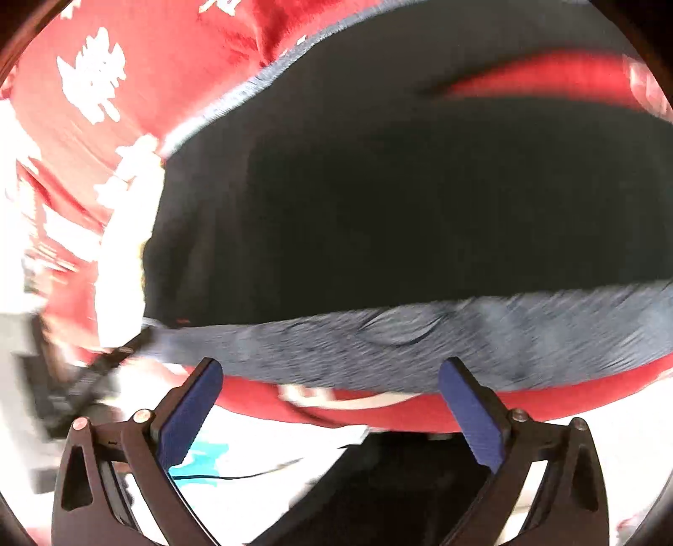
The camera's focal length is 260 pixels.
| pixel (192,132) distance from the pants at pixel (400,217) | 332 millimeters |
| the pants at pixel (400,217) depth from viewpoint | 138 millimeters |
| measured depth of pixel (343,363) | 165 millimeters |
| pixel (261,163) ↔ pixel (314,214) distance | 84 millimeters |
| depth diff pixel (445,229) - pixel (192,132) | -161 millimeters |
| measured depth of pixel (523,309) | 104 millimeters |
